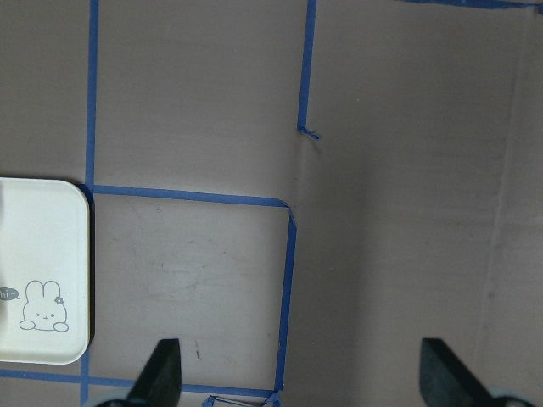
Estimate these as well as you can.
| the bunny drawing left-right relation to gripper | left |
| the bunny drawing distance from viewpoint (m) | 0.473 |
